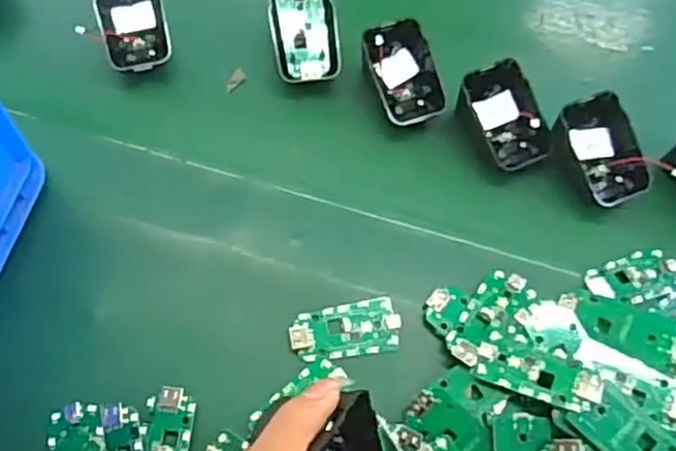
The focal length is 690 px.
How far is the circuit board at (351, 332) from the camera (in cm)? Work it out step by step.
Opposite edges: (288, 344), (401, 319)
Actual size ≈ 6.8 cm
Apparent size = √((401 − 288)² + (344 − 319)²) = 116 px
Distance = focal length × actual size / apparent size = 690 × 6.8 / 116 = 40.4 cm
